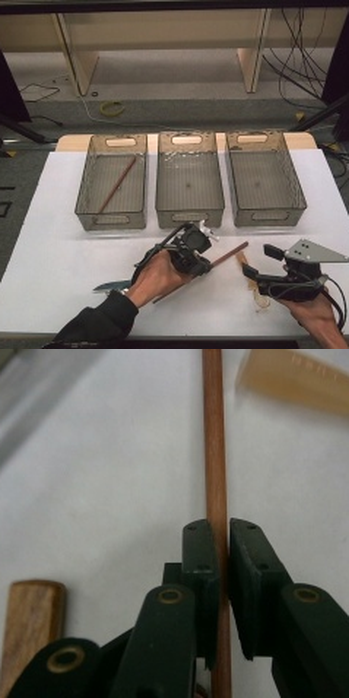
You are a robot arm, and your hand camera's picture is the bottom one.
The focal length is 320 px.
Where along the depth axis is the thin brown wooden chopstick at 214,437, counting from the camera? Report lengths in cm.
10.4 centimetres
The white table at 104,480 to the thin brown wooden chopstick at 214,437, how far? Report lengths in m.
0.044 metres
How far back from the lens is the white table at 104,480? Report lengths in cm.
12.0 centimetres
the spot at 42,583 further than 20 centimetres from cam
No
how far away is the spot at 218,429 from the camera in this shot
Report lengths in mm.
104 millimetres
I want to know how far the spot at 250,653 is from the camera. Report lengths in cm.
7.4 centimetres
